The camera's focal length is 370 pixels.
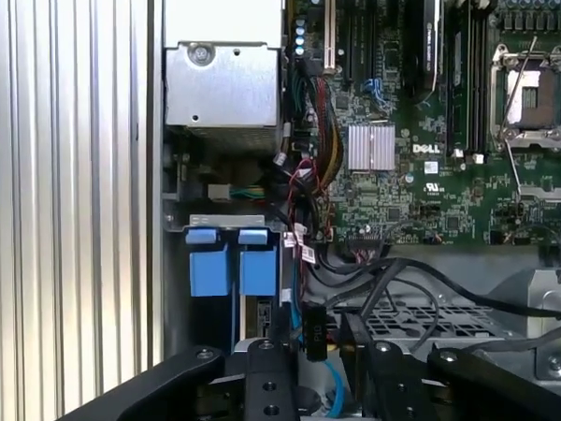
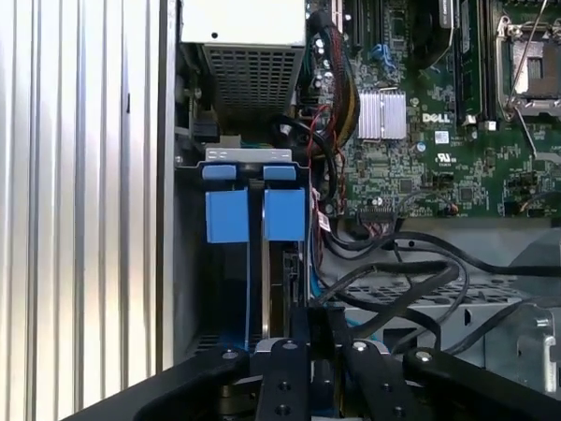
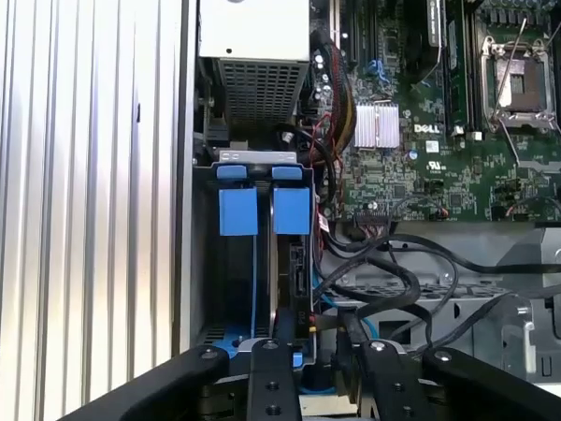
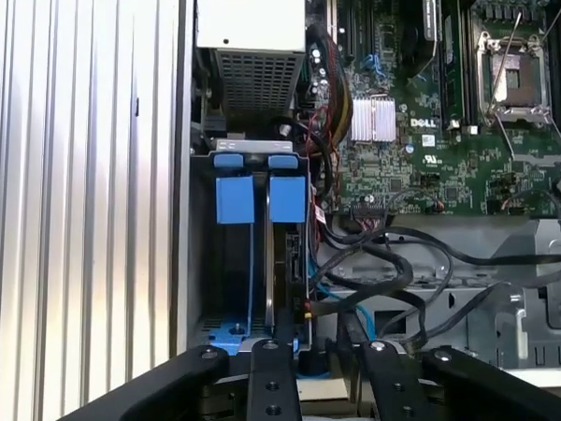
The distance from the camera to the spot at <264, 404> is 8.5 centimeters.
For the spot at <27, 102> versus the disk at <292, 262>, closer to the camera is the disk at <292, 262>.
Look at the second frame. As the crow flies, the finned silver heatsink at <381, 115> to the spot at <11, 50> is 33.4 centimeters.
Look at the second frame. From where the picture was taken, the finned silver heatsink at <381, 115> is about 33.0 centimeters away.
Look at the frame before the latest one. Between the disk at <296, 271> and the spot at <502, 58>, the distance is 33.4 centimeters.
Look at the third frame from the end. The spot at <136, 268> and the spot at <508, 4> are 42.8 centimeters apart.
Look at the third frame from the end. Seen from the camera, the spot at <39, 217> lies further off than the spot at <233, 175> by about 13.8 centimeters.
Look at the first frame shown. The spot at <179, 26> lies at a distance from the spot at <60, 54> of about 23.5 centimeters.
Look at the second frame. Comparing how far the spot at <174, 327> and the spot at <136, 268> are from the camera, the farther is the spot at <136, 268>.
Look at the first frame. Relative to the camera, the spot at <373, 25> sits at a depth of 34.6 centimeters.
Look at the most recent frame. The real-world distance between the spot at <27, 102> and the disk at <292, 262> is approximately 31.1 centimeters.
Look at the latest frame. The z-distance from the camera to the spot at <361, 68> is 36.6 centimeters.
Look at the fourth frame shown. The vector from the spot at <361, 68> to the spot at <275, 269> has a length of 24.7 centimeters.
